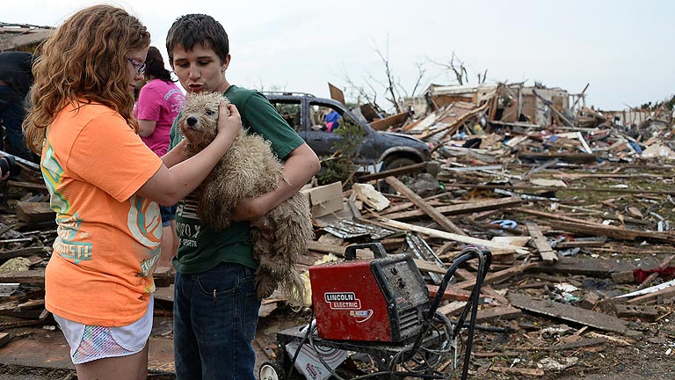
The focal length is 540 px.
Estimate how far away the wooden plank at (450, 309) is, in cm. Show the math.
Opposite edges: (440, 312), (466, 301)
Actual size ≈ 28.0 cm
Apparent size = √((466 − 440)² + (312 − 301)²) = 28 px
Depth = focal length × actual size ÷ apparent size = 540 × 28.0 ÷ 28 = 540.0 cm
